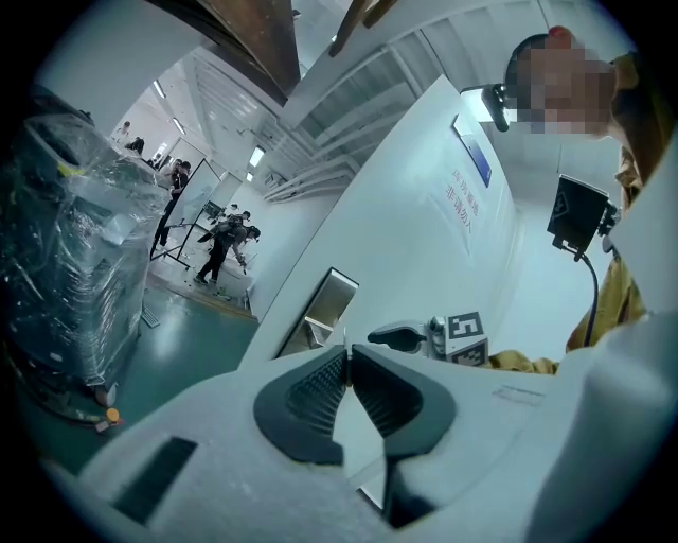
How far apart are pixel 453,174 and pixel 215,337 in real space, point to point? Tell me briefly.
Between pixel 453,174 and pixel 215,337, the distance is 2.159 m.
How far apart are the lock plate at 324,309 and pixel 338,361 in real space, point to point? Tell me briefly.
Between the lock plate at 324,309 and pixel 338,361, the distance is 0.206 m.
How far apart are pixel 250,139 and pixel 311,153 in real space, point to point? Tell me briefly.
Between pixel 250,139 and pixel 311,153, the distance is 1.188 m.
